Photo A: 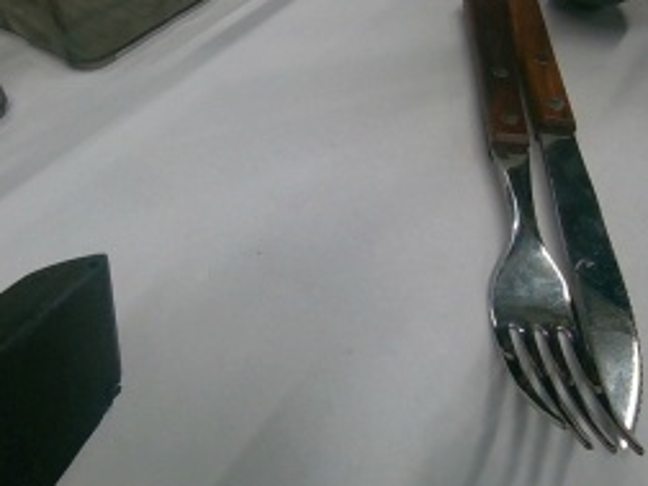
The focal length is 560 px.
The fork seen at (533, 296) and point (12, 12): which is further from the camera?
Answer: point (12, 12)
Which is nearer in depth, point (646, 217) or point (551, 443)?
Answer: point (551, 443)
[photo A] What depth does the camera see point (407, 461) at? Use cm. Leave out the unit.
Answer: 12.9
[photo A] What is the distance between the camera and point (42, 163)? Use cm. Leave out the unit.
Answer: 18.3
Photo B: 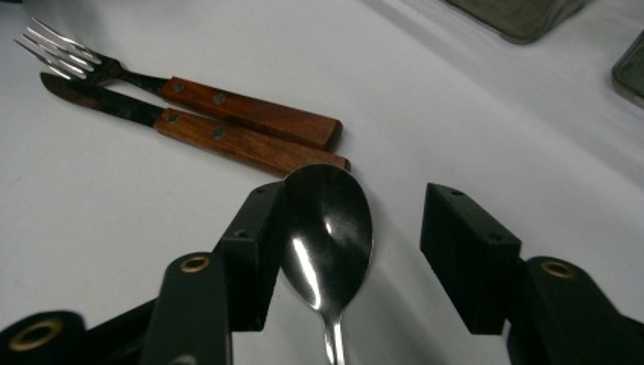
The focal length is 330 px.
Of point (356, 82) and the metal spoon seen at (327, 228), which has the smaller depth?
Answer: metal spoon seen at (327, 228)
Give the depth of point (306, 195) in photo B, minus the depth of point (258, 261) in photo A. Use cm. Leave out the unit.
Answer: -5.7
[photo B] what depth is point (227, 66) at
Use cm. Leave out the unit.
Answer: 18.1
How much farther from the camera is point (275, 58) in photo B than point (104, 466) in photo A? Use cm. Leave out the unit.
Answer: 5.1
